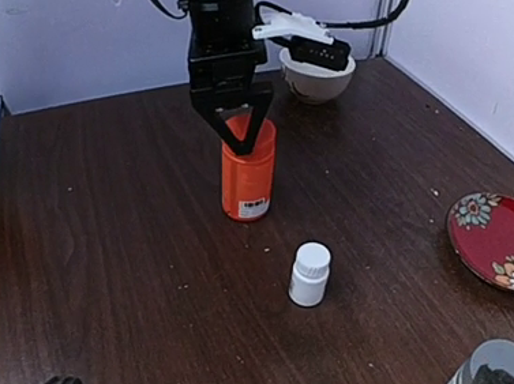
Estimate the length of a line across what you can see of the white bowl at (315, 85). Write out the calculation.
Actual size ≈ 9.5 cm
Opposite edges: (284, 74), (347, 82)
Size in pixels = √((347 - 284)² + (82 - 74)²) = 64 px
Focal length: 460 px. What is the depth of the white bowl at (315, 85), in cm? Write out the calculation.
Distance from the camera = focal length × actual size / size in pixels = 460 × 9.5 / 64 = 68.3 cm
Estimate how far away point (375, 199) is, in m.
0.546
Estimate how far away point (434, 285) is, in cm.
44.5
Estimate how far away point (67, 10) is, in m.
0.641
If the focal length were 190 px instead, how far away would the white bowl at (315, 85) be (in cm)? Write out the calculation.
Distance from the camera = focal length × actual size / size in pixels = 190 × 9.5 / 64 = 28.2 cm
